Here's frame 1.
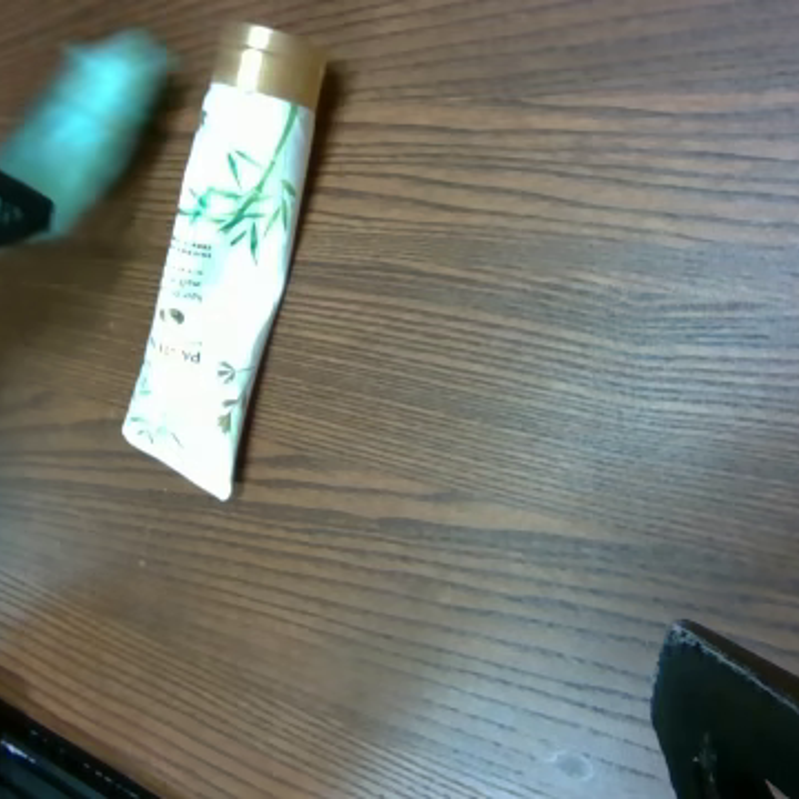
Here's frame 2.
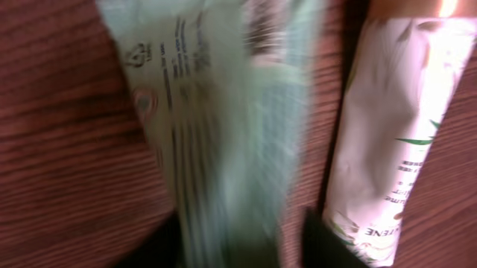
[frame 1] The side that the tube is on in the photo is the left.
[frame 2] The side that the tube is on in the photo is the right.
